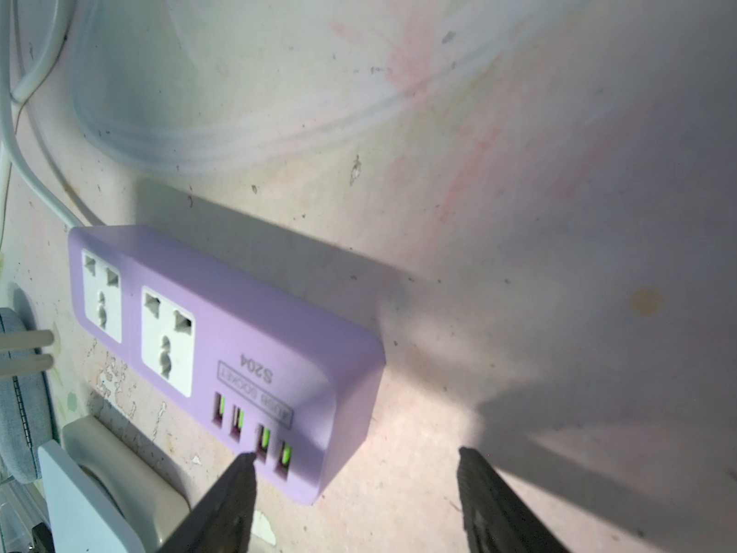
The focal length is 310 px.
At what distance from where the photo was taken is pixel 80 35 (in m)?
0.165

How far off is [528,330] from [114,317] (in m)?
0.161

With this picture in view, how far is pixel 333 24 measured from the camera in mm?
102

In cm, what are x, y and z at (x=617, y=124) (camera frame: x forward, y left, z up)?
(7.6, -5.7, 3.3)

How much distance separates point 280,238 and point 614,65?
0.107m

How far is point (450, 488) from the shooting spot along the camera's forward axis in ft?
0.347

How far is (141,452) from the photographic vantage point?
20.5 centimetres

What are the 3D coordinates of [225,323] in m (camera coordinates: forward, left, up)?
(0.098, 0.047, -0.014)

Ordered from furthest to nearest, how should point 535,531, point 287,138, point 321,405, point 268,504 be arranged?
1. point 268,504
2. point 287,138
3. point 321,405
4. point 535,531

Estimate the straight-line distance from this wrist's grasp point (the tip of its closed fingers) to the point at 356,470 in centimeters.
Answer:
3.4

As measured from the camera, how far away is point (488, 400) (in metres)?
0.096

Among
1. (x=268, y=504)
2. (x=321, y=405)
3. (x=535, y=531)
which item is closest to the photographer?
(x=535, y=531)

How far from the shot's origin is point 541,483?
0.093m

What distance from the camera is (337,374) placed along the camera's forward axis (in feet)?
0.285

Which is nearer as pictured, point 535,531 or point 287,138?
point 535,531

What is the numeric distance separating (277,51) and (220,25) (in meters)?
0.032

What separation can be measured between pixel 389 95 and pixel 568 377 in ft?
0.298

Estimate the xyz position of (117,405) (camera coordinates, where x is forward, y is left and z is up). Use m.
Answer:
(0.210, 0.181, -0.087)

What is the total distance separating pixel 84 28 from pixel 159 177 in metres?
0.092

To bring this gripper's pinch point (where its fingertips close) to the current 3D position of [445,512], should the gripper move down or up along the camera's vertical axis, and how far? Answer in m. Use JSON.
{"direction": "down", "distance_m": 0.023}

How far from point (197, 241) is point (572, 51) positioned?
15.1cm

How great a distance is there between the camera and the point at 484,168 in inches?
3.51

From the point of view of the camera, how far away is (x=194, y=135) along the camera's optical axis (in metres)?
0.137

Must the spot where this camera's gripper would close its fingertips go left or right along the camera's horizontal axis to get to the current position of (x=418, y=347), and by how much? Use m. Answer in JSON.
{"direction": "right", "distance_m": 0.022}

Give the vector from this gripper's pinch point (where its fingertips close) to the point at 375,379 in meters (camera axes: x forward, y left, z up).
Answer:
(0.012, -0.008, 0.020)

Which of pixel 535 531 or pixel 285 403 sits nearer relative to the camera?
pixel 535 531
